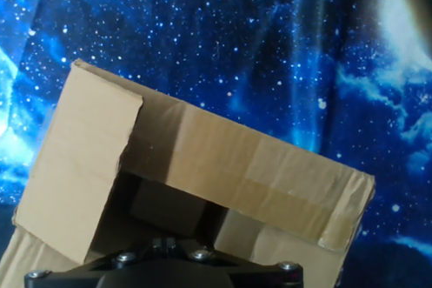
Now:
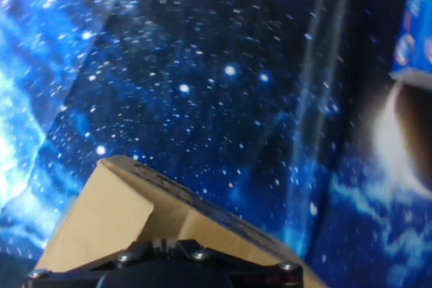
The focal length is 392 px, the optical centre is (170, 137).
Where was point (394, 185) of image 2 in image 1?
[405, 68]
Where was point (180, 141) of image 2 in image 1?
[168, 53]
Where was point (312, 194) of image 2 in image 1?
[319, 88]
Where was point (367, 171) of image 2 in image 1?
[375, 57]
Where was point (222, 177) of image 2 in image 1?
[218, 86]
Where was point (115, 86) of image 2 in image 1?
out of view
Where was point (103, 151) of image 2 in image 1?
hidden
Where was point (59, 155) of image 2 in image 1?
[36, 87]
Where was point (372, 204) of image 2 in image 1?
[384, 91]
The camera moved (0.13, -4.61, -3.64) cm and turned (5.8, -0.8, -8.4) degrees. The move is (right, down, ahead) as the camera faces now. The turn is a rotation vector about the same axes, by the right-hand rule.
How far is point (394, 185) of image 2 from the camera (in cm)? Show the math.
Match in image 1: (405, 68)
Lens distortion: small
With the camera's turn undone = (405, 68) rotated by (-5.8, 0.8, 8.4) degrees = (415, 143)
Parallax in y = 143 - 185 = -42 px
Pixels from centre = 143 - 137 = 6 px
Depth = (focal length * move down - pixels from centre * move ahead) / parallax = (392 * (-4.61) - 6 * (-3.64)) / (-42) = (-1807.12 - (-21.84)) / (-42) = -1785.28 / (-42) = 42.5 cm
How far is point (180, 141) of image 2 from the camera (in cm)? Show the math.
Match in image 1: (168, 53)
Lens distortion: small
With the camera's turn undone = (168, 53) rotated by (-5.8, 0.8, 8.4) degrees = (183, 95)
Parallax in y = 95 - 141 = -46 px
Pixels from centre = 95 - 137 = -42 px
Depth = (focal length * move down - pixels from centre * move ahead) / parallax = (392 * (-4.61) - (-42) * (-3.64)) / (-46) = (-1807.12 - 152.88) / (-46) = -1960 / (-46) = 42.6 cm
